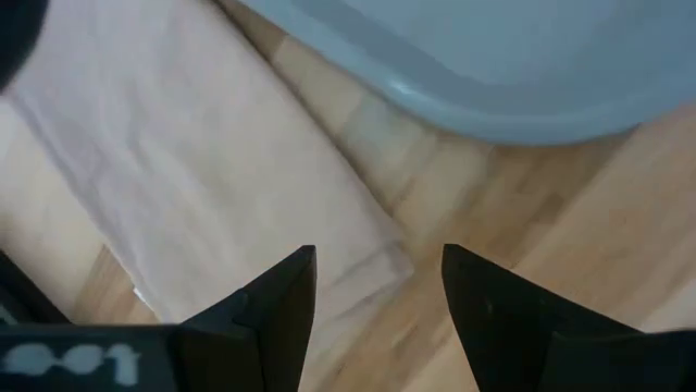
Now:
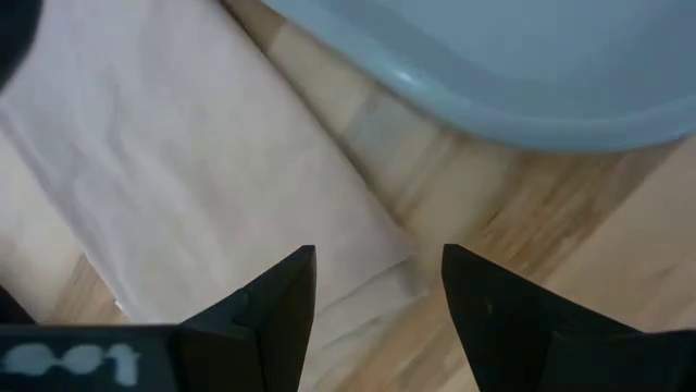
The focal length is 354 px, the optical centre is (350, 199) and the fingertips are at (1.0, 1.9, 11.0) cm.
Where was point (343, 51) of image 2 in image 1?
[337, 61]
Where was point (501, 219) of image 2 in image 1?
[480, 207]
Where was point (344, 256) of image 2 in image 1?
[339, 243]
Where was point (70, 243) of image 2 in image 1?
[93, 236]
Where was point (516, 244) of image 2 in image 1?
[493, 230]
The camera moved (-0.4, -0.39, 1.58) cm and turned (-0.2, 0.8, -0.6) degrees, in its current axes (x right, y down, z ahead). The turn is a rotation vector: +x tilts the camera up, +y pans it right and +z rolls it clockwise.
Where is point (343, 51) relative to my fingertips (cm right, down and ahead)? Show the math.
In image 1: (337, 61)
Lens distortion: small
Without the rotation = (337, 61) rotated by (0.2, -0.8, 0.6) degrees = (333, 59)
Shift in x = 333 - 343 = -10 px
Pixels from centre = 333 - 350 = -17 px
Depth = (focal length * move right - pixels from centre * move ahead) / shift = (354 * (-0.4) - (-17) * 1.58) / (-10) = (-141.6 - (-26.86)) / (-10) = -114.74 / (-10) = 11.5 cm
Right of the camera = (x - centre x) * depth / focal length = (343 - 350) * 11.5 / 354 = -0.2 cm
Down from the camera = (y - centre y) * depth / focal length = (51 - 199) * 11.5 / 354 = -4.8 cm
Offset = (right, down, depth) - fingertips = (-0.2, -4.8, 11.5) - (1.0, 1.9, 11.0) = (-1.2, -6.7, 0.5) cm
Is that point where the fingertips would close? no
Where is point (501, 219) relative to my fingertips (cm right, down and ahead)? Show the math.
In image 1: (480, 207)
Lens distortion: small
Without the rotation = (480, 207) rotated by (0.2, -0.8, 0.6) degrees = (474, 207)
Shift in x = 474 - 501 = -27 px
Pixels from centre = 474 - 350 = 124 px
Depth = (focal length * move right - pixels from centre * move ahead) / shift = (354 * (-0.4) - 124 * 1.58) / (-27) = (-141.6 - 195.92) / (-27) = -337.52 / (-27) = 12.5 cm
Right of the camera = (x - centre x) * depth / focal length = (501 - 350) * 12.5 / 354 = 5.3 cm
Down from the camera = (y - centre y) * depth / focal length = (219 - 199) * 12.5 / 354 = 0.7 cm
Offset = (right, down, depth) - fingertips = (5.3, 0.7, 12.5) - (1.0, 1.9, 11.0) = (4.3, -1.2, 1.5) cm
Is that point where the fingertips would close? no
